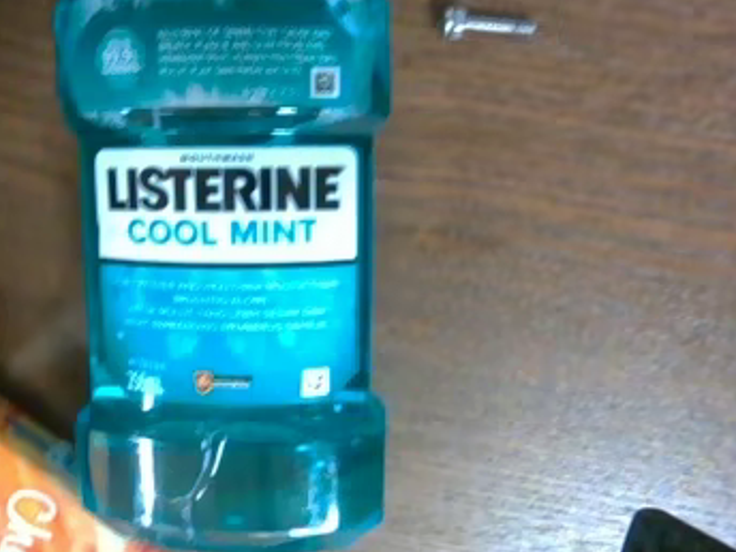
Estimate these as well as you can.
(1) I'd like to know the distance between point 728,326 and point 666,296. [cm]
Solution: Approx. 1.8 centimeters.
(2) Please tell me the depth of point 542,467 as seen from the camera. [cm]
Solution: Approx. 19.7 centimeters.
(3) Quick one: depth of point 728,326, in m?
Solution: Approx. 0.192 meters.
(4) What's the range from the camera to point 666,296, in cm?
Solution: Approx. 19.1 centimeters.
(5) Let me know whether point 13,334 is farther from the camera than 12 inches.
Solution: No.
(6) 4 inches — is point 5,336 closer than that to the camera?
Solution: No.
